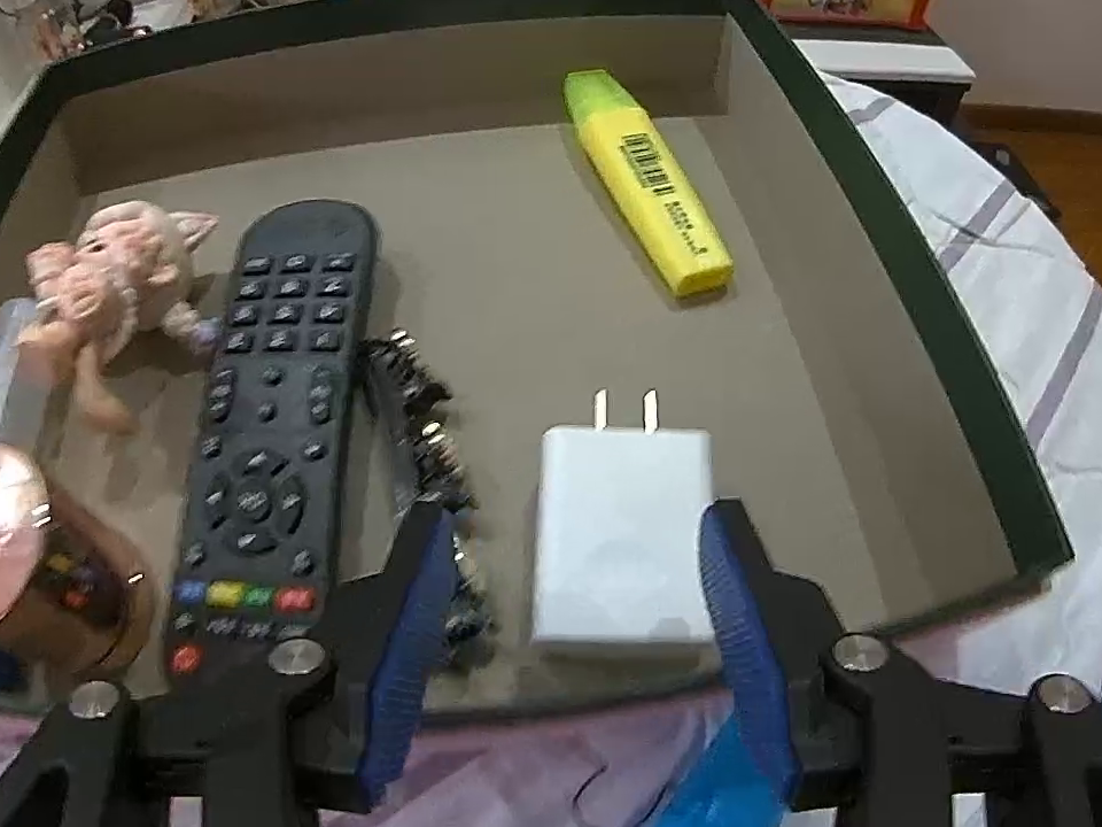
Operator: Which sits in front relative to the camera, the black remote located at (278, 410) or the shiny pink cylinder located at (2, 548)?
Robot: shiny pink cylinder
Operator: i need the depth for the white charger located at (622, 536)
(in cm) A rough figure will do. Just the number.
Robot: 15
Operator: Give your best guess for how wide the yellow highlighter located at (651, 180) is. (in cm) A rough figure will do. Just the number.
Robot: 3
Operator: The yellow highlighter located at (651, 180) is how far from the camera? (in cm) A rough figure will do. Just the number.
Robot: 23
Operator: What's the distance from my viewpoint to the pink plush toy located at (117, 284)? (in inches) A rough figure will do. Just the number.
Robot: 6
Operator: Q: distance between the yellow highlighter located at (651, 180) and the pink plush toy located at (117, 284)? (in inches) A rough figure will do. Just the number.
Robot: 6
